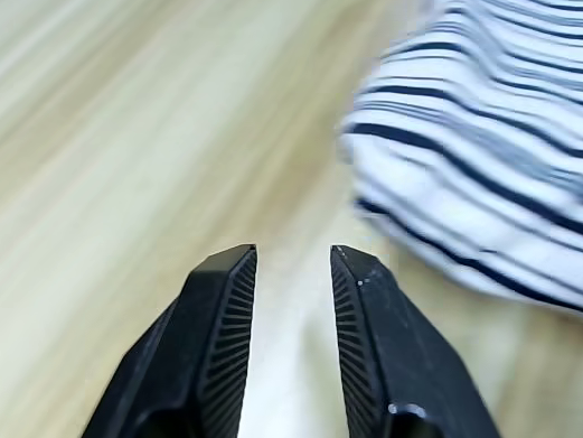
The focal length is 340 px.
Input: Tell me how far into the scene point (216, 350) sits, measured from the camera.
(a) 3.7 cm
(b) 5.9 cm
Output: b
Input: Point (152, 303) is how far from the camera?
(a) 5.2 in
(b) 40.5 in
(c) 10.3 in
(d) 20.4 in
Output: a
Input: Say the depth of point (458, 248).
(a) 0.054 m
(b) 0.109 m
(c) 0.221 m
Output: b
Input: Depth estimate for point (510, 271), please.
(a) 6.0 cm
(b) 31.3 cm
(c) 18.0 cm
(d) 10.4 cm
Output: d
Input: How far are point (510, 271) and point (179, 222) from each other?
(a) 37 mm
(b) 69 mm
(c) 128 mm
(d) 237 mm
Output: c
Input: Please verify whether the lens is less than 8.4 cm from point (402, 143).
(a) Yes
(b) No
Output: b
